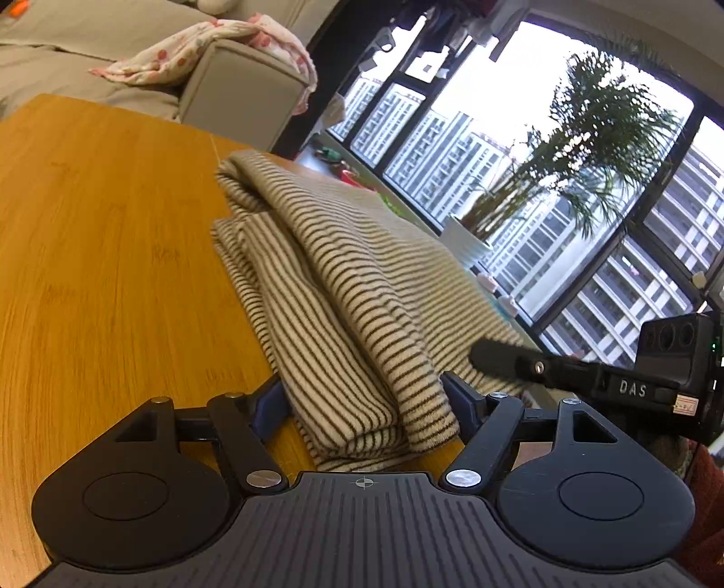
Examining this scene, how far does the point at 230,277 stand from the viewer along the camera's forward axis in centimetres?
20.4

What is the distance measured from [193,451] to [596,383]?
18.4 centimetres

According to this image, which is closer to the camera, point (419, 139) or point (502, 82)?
point (502, 82)

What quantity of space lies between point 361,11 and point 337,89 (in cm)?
36.6

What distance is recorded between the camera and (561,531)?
0.041 metres

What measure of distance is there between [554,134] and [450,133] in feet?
3.486

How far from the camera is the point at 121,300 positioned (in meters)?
0.138

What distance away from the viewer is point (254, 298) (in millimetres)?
185

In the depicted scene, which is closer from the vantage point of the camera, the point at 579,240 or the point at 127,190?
the point at 127,190

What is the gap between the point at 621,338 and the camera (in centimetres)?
160.3

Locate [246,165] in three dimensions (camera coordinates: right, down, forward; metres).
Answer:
(-0.072, -0.082, 0.188)

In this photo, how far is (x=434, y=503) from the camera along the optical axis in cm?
5.3

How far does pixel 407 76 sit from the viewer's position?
2.773m

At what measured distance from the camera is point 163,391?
0.397 feet

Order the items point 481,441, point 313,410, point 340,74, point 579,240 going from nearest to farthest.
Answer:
point 481,441, point 313,410, point 340,74, point 579,240

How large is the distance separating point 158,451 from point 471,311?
0.171 meters

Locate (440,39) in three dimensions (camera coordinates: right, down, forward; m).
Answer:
(0.621, -2.094, 2.089)

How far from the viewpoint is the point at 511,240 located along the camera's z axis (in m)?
2.115

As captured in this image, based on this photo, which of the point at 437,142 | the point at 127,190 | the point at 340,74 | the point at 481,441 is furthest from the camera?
the point at 437,142

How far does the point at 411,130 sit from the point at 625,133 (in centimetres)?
190.3

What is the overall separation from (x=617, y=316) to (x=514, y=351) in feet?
6.763

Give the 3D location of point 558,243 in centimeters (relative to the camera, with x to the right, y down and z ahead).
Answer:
(123.1, -35.5, 187.0)

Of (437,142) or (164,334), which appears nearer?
(164,334)
